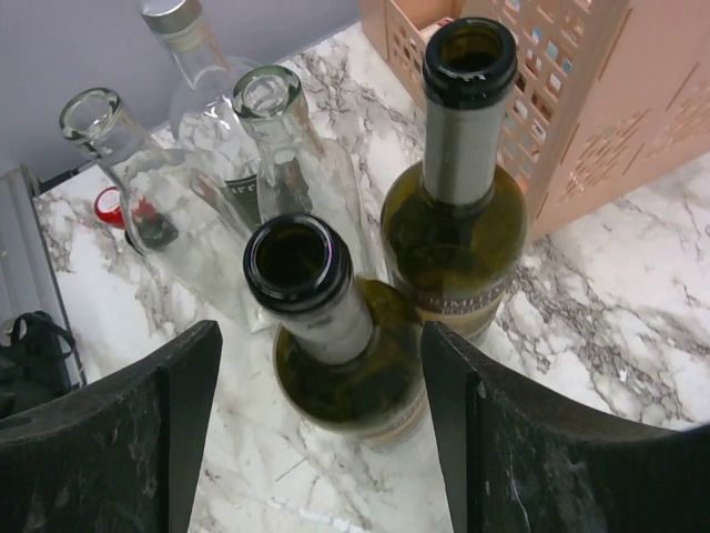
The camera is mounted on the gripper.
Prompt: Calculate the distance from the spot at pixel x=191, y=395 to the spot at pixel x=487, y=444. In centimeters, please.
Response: It's about 7.1 centimetres.

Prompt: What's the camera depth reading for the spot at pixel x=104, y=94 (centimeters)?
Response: That's 20.8 centimetres.

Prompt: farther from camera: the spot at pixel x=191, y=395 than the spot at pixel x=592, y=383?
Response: no

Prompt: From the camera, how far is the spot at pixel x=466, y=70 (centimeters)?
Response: 14.8 centimetres.

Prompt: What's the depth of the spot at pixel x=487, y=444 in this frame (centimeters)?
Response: It's roughly 8.7 centimetres from the lens.

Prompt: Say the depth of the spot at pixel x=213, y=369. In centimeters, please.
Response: That's 14.1 centimetres.

